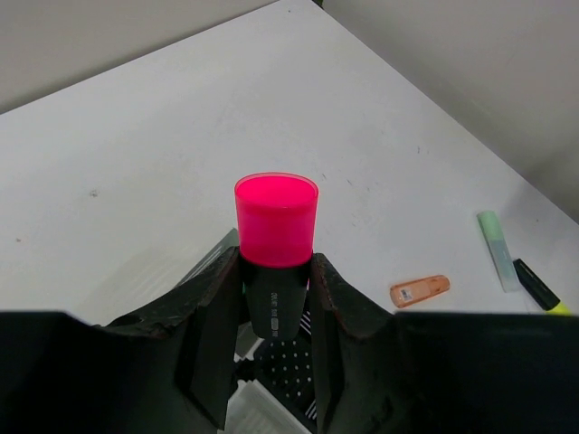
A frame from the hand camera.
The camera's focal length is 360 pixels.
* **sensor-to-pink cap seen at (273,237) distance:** 12.0 centimeters.
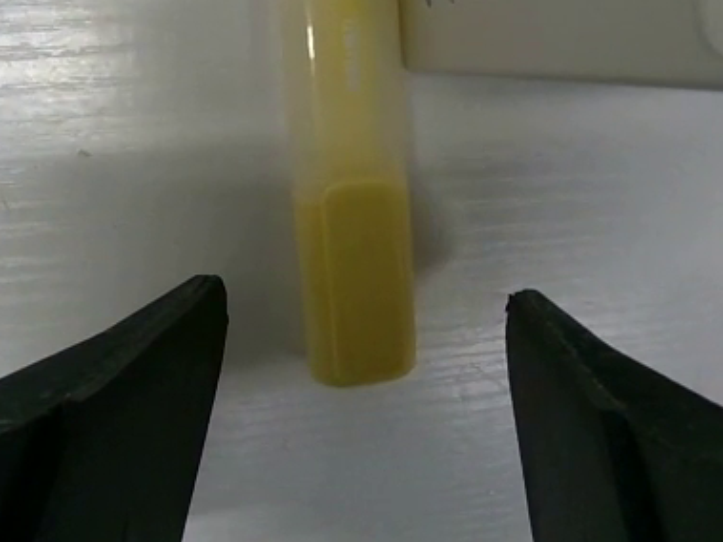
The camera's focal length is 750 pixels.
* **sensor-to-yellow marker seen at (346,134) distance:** 14.9 centimeters.
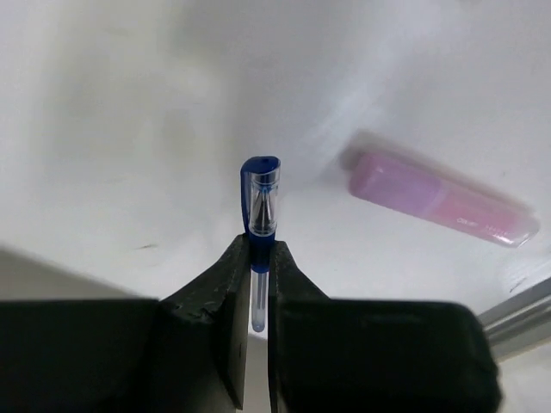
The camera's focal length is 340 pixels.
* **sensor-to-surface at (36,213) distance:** 19.1 centimeters.
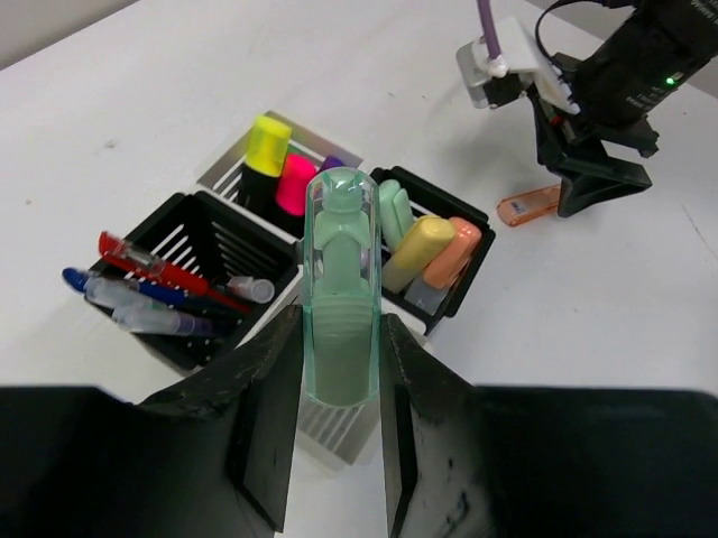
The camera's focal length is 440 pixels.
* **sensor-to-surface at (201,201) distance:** 25.3 centimeters.
